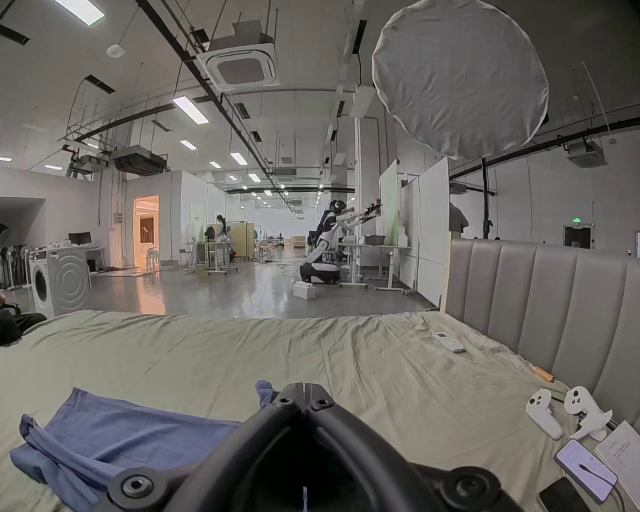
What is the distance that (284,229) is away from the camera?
750.7 cm

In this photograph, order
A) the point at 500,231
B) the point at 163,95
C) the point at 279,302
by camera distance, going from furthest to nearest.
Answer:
the point at 500,231
the point at 163,95
the point at 279,302

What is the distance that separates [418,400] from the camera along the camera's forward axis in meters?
0.44

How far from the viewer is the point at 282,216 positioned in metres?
7.56

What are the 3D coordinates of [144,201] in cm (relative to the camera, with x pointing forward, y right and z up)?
(628.7, -547.1, 187.0)

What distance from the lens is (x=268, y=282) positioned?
4478mm

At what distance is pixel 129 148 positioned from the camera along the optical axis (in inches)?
192.36

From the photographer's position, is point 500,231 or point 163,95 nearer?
point 163,95

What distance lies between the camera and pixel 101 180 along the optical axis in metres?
5.15

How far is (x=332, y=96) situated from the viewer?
5720mm

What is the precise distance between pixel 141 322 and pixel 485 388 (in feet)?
4.03

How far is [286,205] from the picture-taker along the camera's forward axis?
24.929 feet

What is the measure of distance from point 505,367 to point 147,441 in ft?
2.85

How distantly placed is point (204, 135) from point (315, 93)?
139.67 inches

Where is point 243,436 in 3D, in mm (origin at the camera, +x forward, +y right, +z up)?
(60, -24, -57)

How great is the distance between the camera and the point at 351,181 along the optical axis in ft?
25.02

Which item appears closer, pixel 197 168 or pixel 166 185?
pixel 166 185

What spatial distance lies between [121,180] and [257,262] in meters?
5.28

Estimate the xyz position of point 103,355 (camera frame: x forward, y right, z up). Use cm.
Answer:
(50.8, -67.4, -29.1)

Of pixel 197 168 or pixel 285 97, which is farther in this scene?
pixel 197 168

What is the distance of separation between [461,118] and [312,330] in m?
1.18

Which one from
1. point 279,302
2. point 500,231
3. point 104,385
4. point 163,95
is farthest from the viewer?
point 500,231

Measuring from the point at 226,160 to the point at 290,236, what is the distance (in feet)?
11.03
